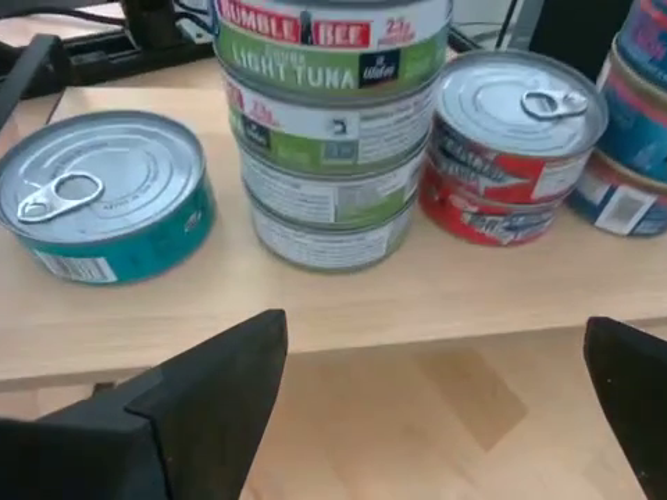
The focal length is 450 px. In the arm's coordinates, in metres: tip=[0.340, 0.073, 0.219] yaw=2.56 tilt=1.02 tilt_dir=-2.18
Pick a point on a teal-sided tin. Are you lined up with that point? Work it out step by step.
Teal-sided tin: pixel (102, 199)
Going straight down, the gripper lands at: (415, 433)
Gap right in the image ≈ -0.132 m
Gap up in the image ≈ 0.079 m
Image right, in the arm's axes = (cos(yaw), sin(yaw)) = (cos(2.56), sin(2.56)) = (-0.836, 0.549)
Image up, in the arm's axes = (-sin(yaw), cos(yaw)) = (-0.549, -0.836)
Move = gap right · image right + gap up · image up = -0.132 · (-0.836, 0.549) + 0.079 · (-0.549, -0.836) = (0.067, -0.139) m
Target = tip + move = (0.340, 0.073) + (0.067, -0.139) = (0.407, -0.066) m
Length of the move = √(0.067² + (-0.139)²) = 0.154 m
Lined up (within 0.02 m)? 0.154 ≥ 0.02, so no
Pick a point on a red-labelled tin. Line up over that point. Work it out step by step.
Red-labelled tin: pixel (516, 142)
Going straight down, the gripper lands at: (415, 433)
Gap right in the image ≈ 0.041 m
Gap up in the image ≈ 0.102 m
Image right, in the arm's axes = (cos(yaw), sin(yaw)) = (cos(2.56), sin(2.56)) = (-0.836, 0.549)
Image up, in the arm's axes = (-sin(yaw), cos(yaw)) = (-0.549, -0.836)
Move = gap right · image right + gap up · image up = 0.041 · (-0.836, 0.549) + 0.102 · (-0.549, -0.836) = (-0.090, -0.063) m
Target = tip + move = (0.340, 0.073) + (-0.090, -0.063) = (0.250, 0.010) m
Length of the move = √((-0.090)² + (-0.063)²) = 0.110 m
Lined up already (within 0.02 m)? 0.110 ≥ 0.02, so no
